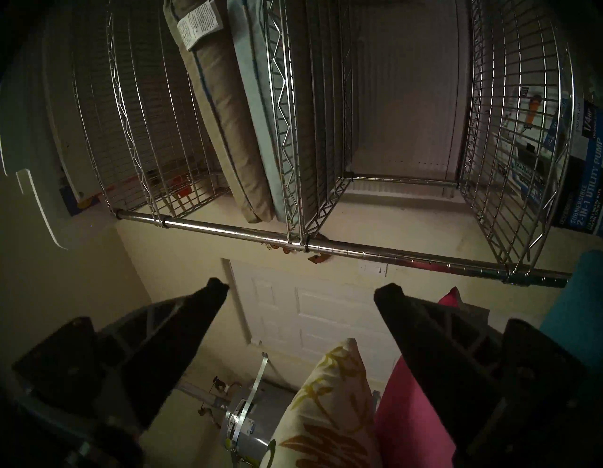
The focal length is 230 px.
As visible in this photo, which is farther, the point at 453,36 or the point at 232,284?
the point at 232,284

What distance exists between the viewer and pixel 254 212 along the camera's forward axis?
0.50 metres

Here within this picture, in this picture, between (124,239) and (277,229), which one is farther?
(124,239)

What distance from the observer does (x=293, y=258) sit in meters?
1.12

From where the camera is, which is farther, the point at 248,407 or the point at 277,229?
the point at 248,407

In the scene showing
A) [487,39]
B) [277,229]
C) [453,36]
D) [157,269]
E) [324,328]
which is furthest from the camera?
[157,269]

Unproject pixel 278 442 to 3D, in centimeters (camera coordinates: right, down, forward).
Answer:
(-1.9, 18.0, 17.0)

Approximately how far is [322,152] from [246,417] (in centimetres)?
184.5

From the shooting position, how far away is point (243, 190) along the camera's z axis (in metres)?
0.47

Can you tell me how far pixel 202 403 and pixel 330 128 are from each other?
263.6cm

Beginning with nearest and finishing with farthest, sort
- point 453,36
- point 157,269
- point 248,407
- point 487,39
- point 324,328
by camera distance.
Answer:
1. point 487,39
2. point 453,36
3. point 324,328
4. point 248,407
5. point 157,269

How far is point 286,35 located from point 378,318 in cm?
118.7

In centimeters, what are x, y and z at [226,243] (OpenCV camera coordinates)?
(-41.0, 6.3, 125.8)

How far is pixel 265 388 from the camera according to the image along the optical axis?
1.74 metres

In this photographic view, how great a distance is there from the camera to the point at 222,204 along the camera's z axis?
1.12 metres

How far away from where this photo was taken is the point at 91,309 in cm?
152.9

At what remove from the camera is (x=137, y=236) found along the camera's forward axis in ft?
5.32

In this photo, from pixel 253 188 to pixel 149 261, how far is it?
67.70 inches

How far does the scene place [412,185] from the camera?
2.722ft

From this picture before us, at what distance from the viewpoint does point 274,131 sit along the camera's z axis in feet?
1.23

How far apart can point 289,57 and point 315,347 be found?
1538 mm

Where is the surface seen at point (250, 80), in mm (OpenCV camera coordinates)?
(-80, -245, 347)

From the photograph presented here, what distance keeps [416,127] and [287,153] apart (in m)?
0.61
